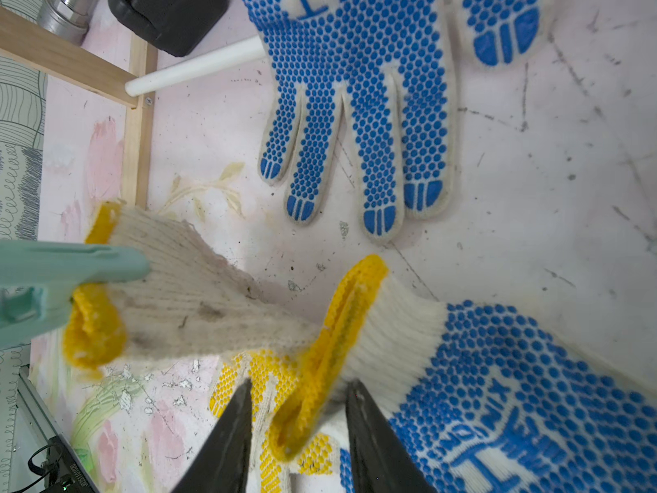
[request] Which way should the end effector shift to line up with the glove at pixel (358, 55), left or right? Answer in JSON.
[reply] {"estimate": "right"}
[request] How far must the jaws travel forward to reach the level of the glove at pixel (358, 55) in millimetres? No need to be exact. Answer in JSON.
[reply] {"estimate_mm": 106}
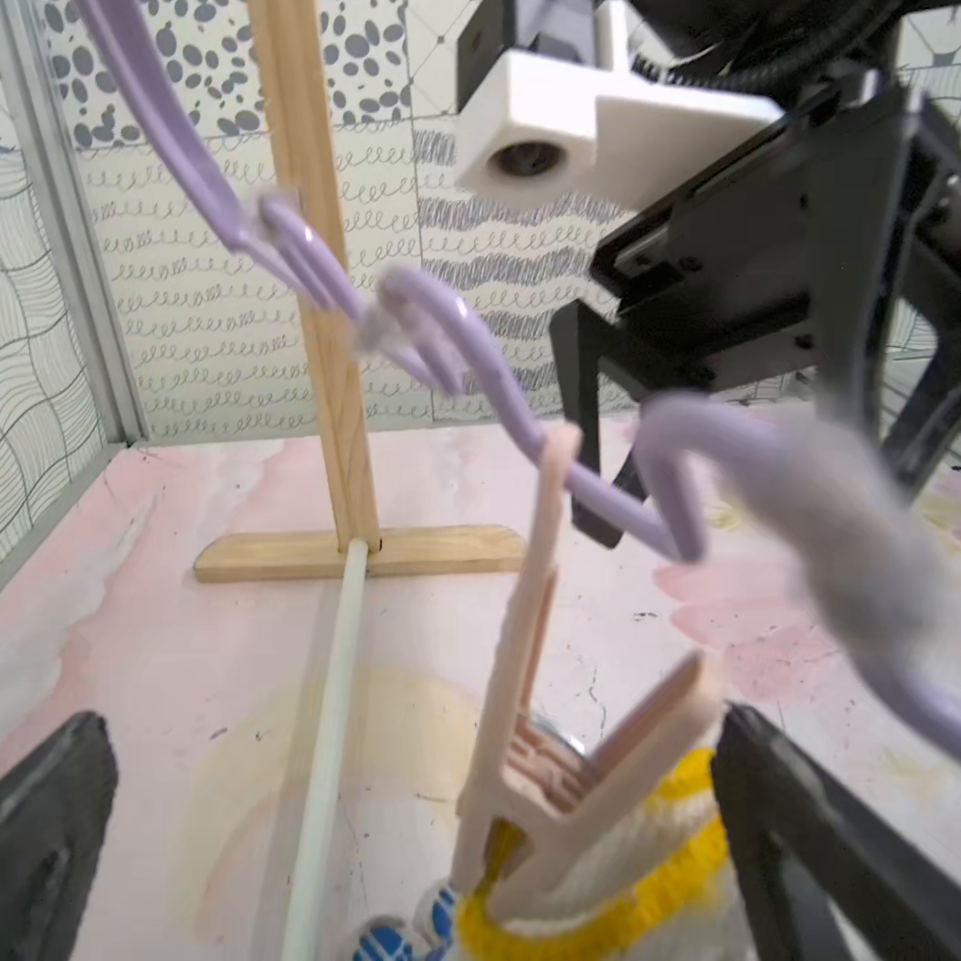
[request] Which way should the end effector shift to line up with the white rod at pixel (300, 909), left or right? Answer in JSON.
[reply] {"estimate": "left"}
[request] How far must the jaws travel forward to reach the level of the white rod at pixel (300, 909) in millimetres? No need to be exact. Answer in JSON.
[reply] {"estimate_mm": 67}
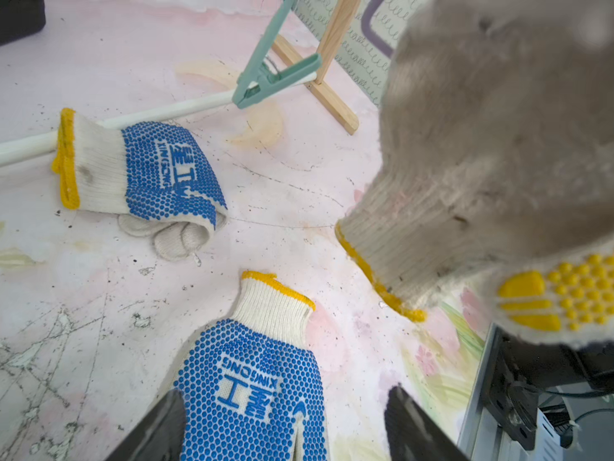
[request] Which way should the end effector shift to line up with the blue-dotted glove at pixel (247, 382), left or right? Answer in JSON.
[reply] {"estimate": "left"}
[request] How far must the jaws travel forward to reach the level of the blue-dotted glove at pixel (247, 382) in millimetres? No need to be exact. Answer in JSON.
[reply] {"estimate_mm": 84}
